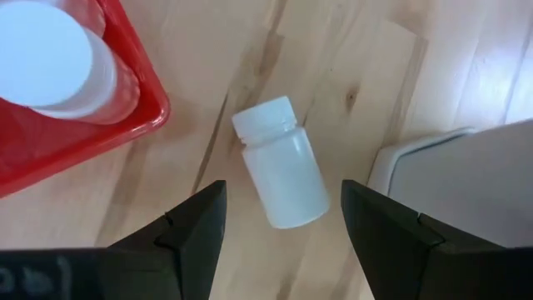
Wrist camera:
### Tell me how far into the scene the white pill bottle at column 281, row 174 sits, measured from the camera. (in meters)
About 0.147 m from the camera.

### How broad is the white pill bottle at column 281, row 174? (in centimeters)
That'd be about 3.7 cm.

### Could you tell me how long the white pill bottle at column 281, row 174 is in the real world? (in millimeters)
My estimate is 70 mm.

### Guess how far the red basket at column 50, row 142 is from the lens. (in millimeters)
Estimated at 153 mm.

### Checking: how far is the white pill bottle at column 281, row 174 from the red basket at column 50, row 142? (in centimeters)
About 13.2 cm, straight-line.

